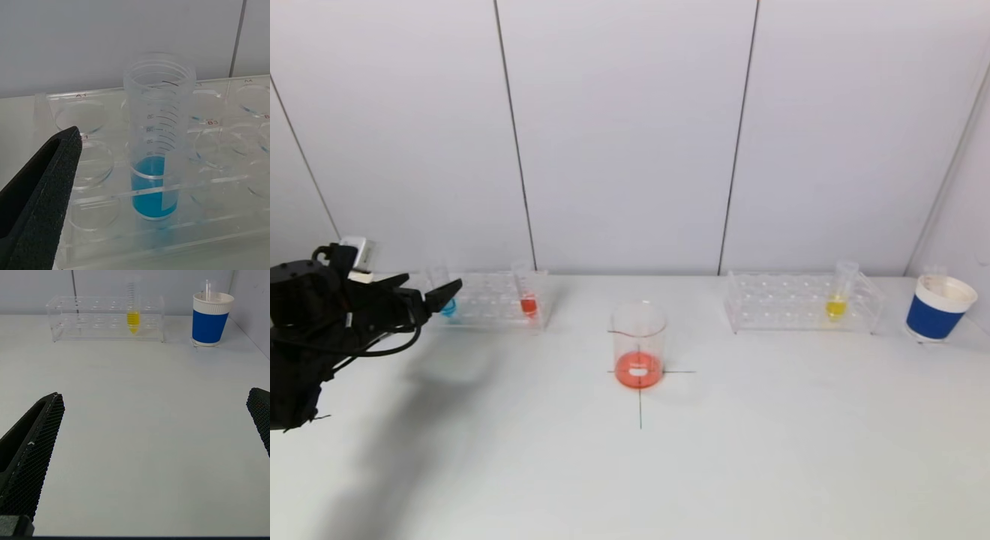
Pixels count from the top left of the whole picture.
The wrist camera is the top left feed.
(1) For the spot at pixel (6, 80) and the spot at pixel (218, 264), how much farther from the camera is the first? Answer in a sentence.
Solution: The depth gap between the spot at pixel (218, 264) and the farther spot at pixel (6, 80) is 10.2 centimetres.
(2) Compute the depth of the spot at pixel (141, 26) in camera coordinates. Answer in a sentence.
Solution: In camera coordinates, the spot at pixel (141, 26) has a depth of 29.4 centimetres.
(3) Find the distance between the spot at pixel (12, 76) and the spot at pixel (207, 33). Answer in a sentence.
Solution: The distance of the spot at pixel (12, 76) from the spot at pixel (207, 33) is about 17.8 centimetres.
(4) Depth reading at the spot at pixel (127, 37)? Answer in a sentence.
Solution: The spot at pixel (127, 37) has a depth from the camera of 30.0 centimetres.
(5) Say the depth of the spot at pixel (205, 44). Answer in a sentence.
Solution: From the lens, the spot at pixel (205, 44) is about 31.4 centimetres away.
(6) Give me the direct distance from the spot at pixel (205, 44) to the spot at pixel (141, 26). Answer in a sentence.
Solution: The estimated distance from the spot at pixel (141, 26) to the spot at pixel (205, 44) is 6.3 centimetres.
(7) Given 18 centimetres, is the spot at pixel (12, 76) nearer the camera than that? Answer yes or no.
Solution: No.
